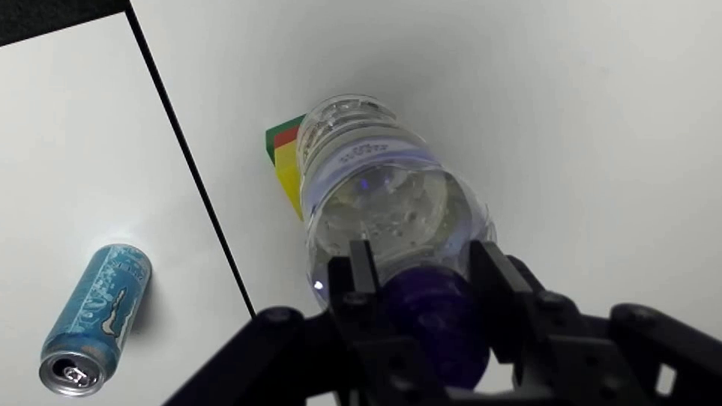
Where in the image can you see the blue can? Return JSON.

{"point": [96, 318]}

